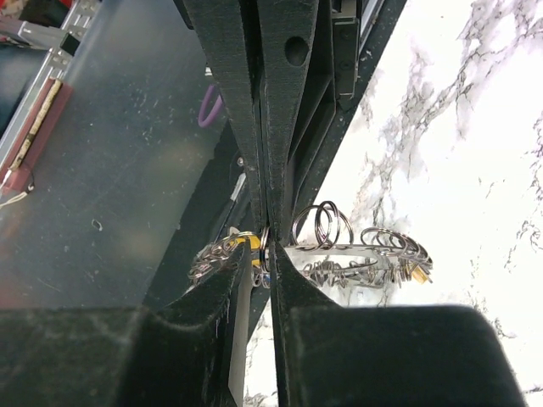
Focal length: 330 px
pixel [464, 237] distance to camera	31.3 cm
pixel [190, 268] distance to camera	41.1 cm
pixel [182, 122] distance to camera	47.3 cm
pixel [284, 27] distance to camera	10.7 cm
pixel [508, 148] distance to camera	31.7 cm
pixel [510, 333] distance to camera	28.3 cm
